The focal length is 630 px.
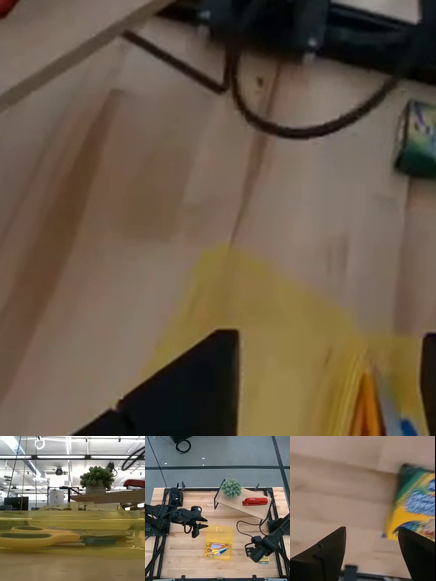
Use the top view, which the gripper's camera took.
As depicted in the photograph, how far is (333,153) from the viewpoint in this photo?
56.8cm

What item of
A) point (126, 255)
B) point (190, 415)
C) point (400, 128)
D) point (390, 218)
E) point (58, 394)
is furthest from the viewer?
point (400, 128)

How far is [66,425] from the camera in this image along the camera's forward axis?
1.288ft

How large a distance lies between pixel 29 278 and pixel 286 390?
19.7 centimetres

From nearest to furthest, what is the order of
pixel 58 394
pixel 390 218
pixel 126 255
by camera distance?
pixel 58 394, pixel 126 255, pixel 390 218

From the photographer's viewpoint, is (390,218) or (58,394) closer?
(58,394)

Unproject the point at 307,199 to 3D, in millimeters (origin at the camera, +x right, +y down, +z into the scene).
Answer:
(77, -15, 530)

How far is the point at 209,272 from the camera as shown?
47.3 centimetres

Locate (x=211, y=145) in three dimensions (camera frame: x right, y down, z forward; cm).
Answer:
(-0.4, -6.2, 55.6)

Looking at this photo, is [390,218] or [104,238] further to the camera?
[390,218]

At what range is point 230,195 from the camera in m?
0.524

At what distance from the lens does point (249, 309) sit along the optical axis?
0.457 metres

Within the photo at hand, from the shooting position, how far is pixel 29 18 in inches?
15.64

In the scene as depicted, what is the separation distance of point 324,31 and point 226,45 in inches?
4.05

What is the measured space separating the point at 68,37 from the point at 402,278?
300 millimetres

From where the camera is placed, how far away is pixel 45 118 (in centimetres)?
55.2

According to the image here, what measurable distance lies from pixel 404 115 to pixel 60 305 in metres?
0.360

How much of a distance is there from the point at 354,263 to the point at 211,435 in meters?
0.428

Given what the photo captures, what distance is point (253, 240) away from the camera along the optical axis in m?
0.497

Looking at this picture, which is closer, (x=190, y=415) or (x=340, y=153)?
(x=190, y=415)

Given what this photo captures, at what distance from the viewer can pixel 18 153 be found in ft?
1.724

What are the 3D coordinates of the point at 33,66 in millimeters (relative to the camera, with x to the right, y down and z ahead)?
(-102, -85, 370)

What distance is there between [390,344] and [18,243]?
28.3cm
